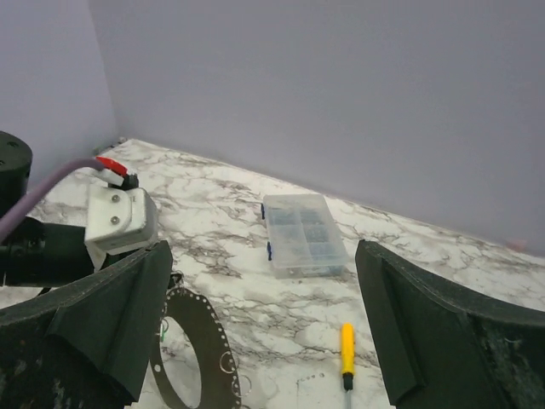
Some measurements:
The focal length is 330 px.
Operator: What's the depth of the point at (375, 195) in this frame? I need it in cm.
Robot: 77.5 centimetres.
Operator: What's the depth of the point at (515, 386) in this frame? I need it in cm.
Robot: 5.5 centimetres.
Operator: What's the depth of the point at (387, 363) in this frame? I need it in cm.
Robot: 11.2 centimetres.
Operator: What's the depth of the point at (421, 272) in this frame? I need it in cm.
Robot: 10.3 centimetres.
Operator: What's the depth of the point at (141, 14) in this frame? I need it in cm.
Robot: 77.1 centimetres.
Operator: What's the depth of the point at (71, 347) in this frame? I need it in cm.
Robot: 7.8 centimetres.
